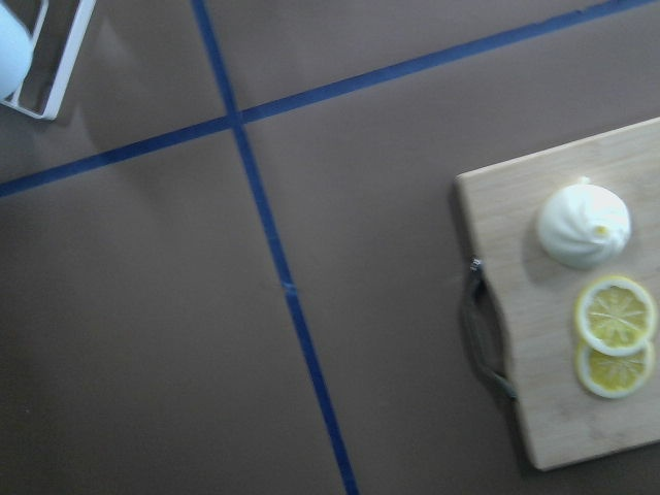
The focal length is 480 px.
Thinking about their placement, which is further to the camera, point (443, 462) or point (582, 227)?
point (443, 462)

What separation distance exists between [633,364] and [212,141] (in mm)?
350

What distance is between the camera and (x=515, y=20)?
34.5 cm

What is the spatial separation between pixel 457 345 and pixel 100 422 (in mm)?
280

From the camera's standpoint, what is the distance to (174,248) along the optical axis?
356 millimetres

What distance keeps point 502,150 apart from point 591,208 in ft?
0.241

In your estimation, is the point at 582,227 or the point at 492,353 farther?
the point at 492,353

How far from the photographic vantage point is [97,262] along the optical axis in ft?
1.171

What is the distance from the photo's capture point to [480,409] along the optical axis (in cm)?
37.1

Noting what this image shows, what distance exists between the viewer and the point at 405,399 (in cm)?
36.9

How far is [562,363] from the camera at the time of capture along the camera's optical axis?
1.161 ft

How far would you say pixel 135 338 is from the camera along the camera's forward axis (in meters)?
0.362

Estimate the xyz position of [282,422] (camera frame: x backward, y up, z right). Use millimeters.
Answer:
(-369, -132, -37)

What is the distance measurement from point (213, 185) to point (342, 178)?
0.311ft

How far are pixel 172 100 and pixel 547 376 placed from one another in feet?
1.120

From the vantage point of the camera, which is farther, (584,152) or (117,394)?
(117,394)

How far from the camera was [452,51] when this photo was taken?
0.346 metres

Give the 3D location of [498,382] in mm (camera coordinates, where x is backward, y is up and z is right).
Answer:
(-367, -101, 129)

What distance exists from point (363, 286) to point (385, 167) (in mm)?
90

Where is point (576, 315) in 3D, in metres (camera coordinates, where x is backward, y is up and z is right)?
(-0.350, -0.047, 0.180)

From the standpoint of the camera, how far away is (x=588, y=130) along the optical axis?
1.153ft
